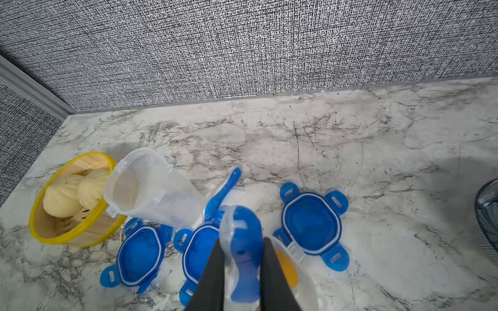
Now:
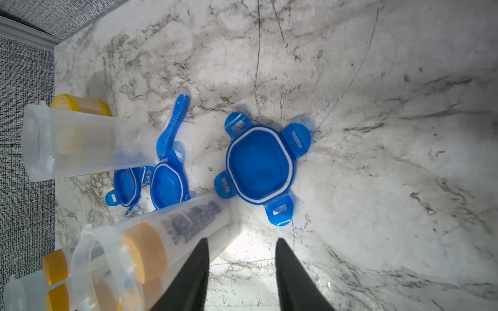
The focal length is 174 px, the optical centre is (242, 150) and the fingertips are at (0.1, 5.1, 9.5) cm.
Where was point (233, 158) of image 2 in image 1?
[288, 217]
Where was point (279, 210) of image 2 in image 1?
[334, 258]
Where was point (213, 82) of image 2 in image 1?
[263, 162]
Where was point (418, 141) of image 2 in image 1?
[404, 203]
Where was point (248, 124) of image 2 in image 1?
[297, 192]
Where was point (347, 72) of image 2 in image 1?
[355, 166]
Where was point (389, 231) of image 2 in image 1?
[414, 263]
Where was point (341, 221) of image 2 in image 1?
[382, 262]
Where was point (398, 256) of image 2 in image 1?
[427, 283]
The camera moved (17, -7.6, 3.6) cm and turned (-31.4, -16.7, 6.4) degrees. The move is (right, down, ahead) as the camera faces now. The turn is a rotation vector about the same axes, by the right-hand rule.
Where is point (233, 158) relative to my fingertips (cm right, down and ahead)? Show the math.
In image 1: (288, 217)
Lens distortion: small
Corrected for the turn = (288, 217) rotated by (31.4, 16.7, -6.4) degrees = (348, 111)
Parallax in x = 348 - 233 = 115 px
Pixels from centre = 348 - 242 = 106 px
Depth = (focal length * move right - pixels from centre * move ahead) / parallax = (174 * 17 - 106 * 3.6) / 115 = (2958 - 381.6) / 115 = 2576.4 / 115 = 22.4 cm
Right of the camera = (x - centre x) * depth / focal length = (233 - 242) * 22.4 / 174 = -1.2 cm
Down from the camera = (y - centre y) * depth / focal length = (158 - 150) * 22.4 / 174 = 1.0 cm
From the fingertips = (right, down, depth) - fingertips = (-1.2, 1.0, 22.4) - (0.1, 5.1, 9.5) = (-1.3, -4.1, 12.9) cm
Between the fingers? no
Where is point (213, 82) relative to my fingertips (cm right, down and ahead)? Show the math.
In image 1: (263, 162)
Lens distortion: small
Corrected for the turn = (263, 162) rotated by (31.4, 16.7, -6.4) degrees = (321, 49)
Parallax in x = 321 - 213 = 108 px
Pixels from centre = 321 - 242 = 79 px
Depth = (focal length * move right - pixels from centre * move ahead) / parallax = (174 * 17 - 79 * 3.6) / 108 = (2958 - 284.4) / 108 = 2673.6 / 108 = 24.8 cm
Right of the camera ≈ -4.1 cm
Down from the camera ≈ -9.1 cm
From the fingertips = (right, down, depth) - fingertips = (-4.1, -9.1, 24.8) - (0.1, 5.1, 9.5) = (-4.2, -14.2, 15.3) cm
Between the fingers? no
